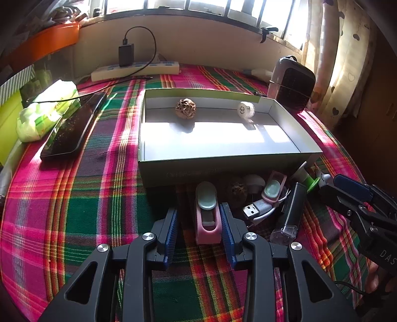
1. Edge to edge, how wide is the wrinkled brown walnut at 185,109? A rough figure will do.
29 mm
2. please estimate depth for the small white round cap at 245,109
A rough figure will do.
227 mm
